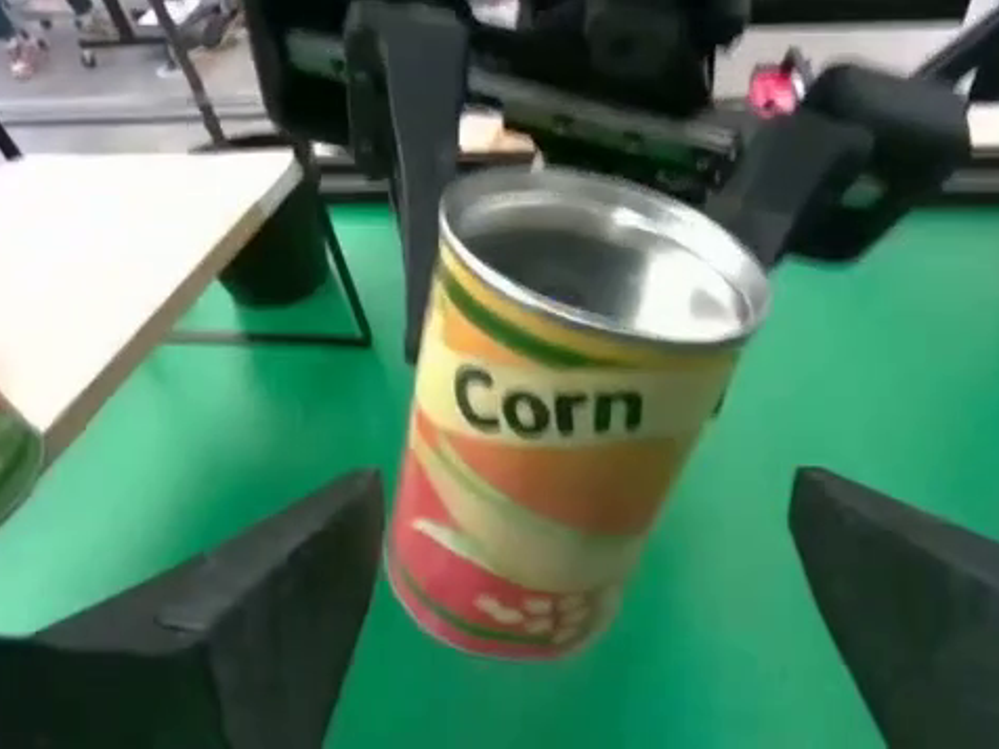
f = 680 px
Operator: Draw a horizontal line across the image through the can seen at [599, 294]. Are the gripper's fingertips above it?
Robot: no
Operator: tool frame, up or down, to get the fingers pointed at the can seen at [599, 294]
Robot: up
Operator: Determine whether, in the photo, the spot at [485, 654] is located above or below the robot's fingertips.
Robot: below
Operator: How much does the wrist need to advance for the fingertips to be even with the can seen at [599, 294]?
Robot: 1.6 cm
